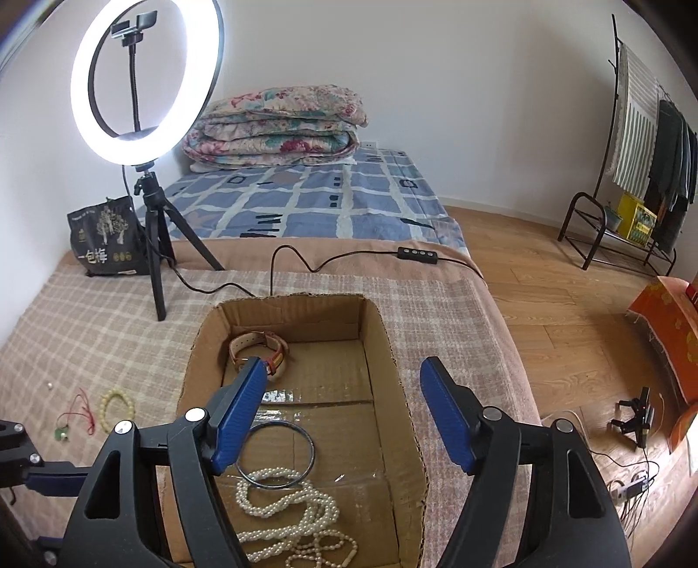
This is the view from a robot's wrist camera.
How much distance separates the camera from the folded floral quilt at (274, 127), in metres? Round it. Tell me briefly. The camera is 0.84 metres from the folded floral quilt at (274, 127).
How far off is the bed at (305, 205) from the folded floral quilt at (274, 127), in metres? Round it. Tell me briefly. The distance is about 0.46 metres.
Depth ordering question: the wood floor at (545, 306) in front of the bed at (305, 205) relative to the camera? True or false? false
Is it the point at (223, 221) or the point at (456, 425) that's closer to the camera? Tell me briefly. It looks like the point at (456, 425) is nearer.
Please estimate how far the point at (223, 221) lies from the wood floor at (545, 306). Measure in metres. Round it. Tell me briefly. Looks like 1.12 metres.
